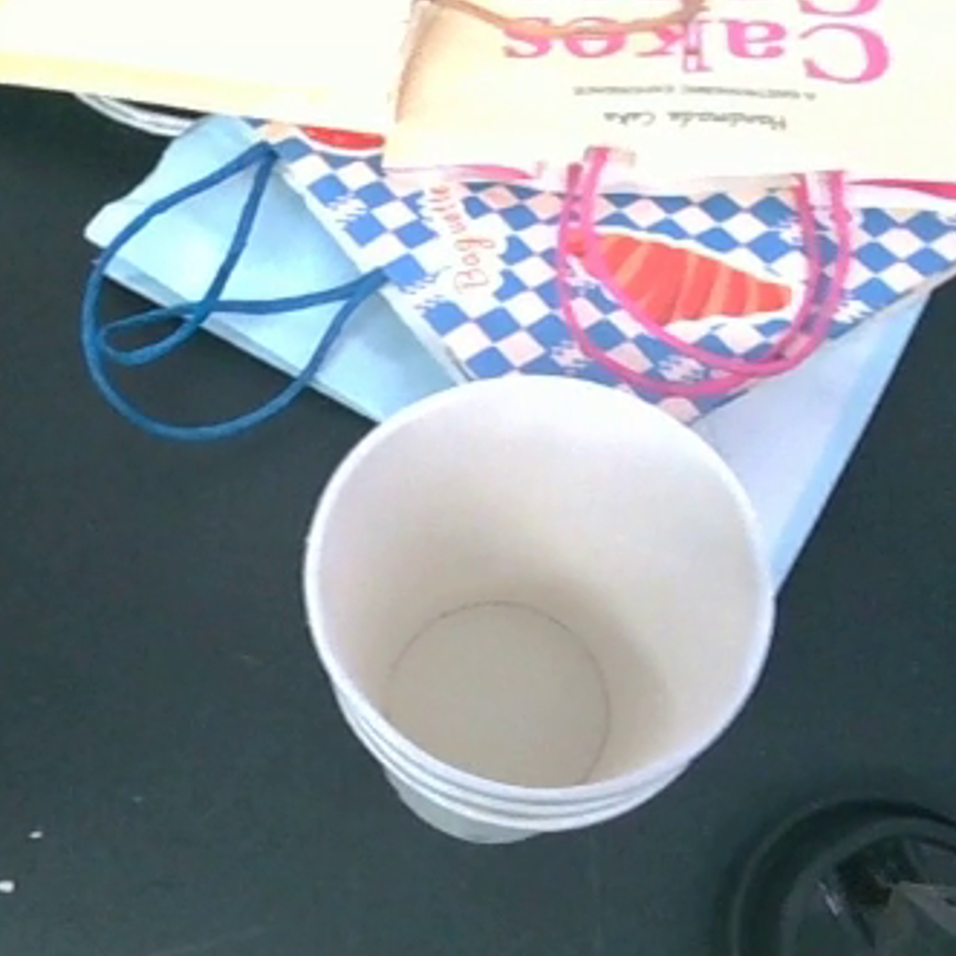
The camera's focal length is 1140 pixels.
what sideways move puts the gripper in line with the black lid @ (807, 945)?
(A) left 123mm (B) right 123mm
B
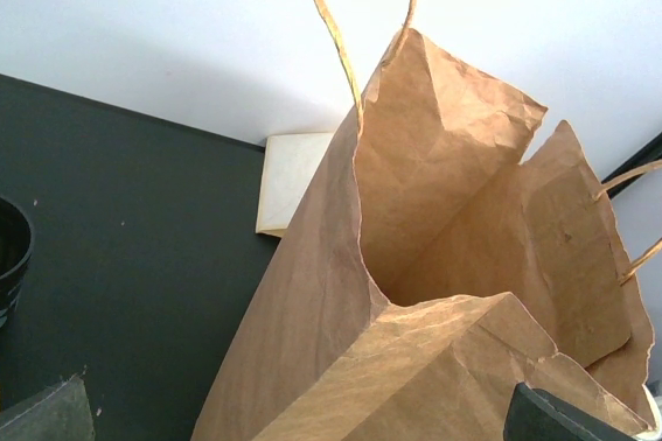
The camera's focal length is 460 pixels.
what sideways move puts the gripper in line with the bag @ (413, 321)?
(A) right 36mm (B) left 36mm
A
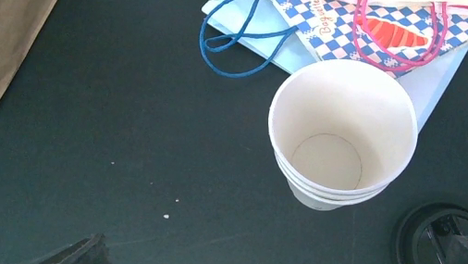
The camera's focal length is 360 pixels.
what sideways move puts the gripper in line with the loose lid @ (434, 252)?
(A) left 131mm (B) right 131mm
B
